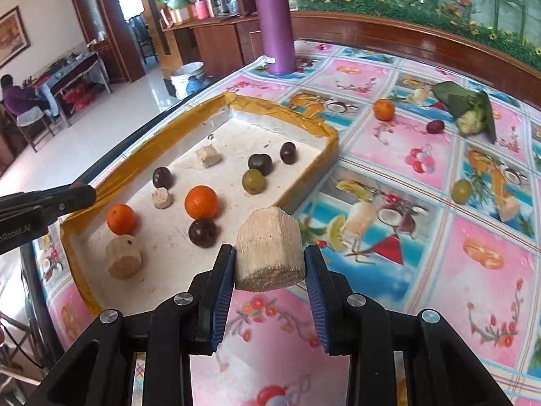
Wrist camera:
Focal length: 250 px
width across the pale sugarcane chunk (m)	0.032
nearest pick (the red date, the pale sugarcane chunk)	pale sugarcane chunk
further back: the green fruit or the tray	tray
